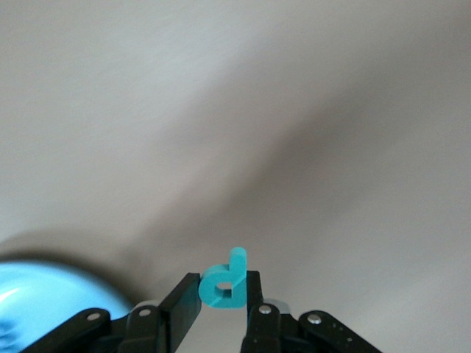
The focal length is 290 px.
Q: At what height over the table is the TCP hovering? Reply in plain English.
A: The tips are 8.4 centimeters up.
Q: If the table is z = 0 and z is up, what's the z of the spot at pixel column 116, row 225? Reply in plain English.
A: It's 0.0 centimeters up.
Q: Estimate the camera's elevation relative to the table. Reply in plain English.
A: The camera is at 22.1 centimeters.
